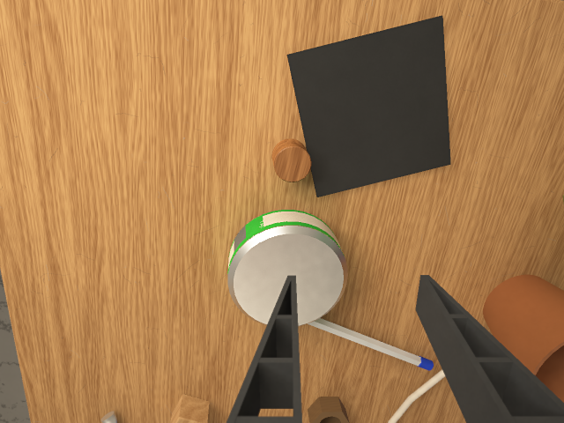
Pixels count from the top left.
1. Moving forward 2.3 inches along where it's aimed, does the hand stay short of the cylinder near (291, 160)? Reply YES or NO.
YES
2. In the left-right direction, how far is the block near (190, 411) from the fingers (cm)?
left by 10.5 centimetres
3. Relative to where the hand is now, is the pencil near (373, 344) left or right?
right
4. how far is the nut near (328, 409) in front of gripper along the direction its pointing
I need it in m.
0.150 metres
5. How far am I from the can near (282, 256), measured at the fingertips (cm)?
13.8 centimetres
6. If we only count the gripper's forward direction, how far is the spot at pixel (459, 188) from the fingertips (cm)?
17.1 centimetres
